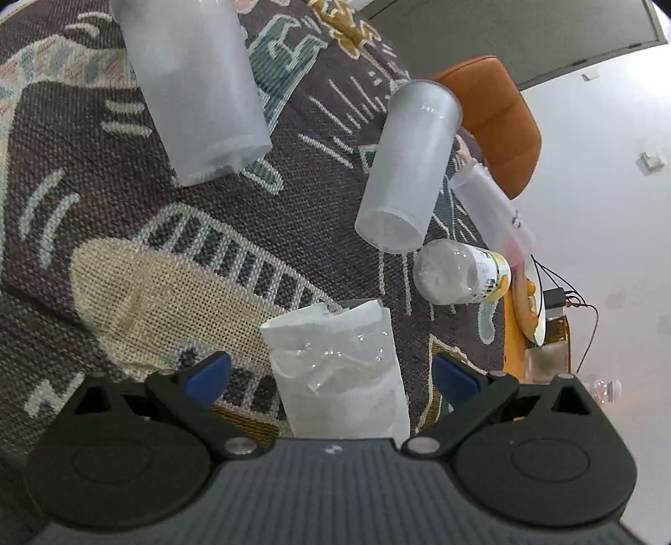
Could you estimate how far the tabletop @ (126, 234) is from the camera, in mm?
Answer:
Roughly 133 millimeters
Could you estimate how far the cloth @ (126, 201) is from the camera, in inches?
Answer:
Roughly 5.3 inches
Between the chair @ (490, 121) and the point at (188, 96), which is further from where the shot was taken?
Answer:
The chair @ (490, 121)
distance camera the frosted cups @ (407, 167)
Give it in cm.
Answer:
Roughly 23.4 centimeters
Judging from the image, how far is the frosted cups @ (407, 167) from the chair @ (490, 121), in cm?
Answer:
Roughly 74.2 centimeters
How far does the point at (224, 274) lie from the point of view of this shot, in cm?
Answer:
Roughly 16.9 centimeters
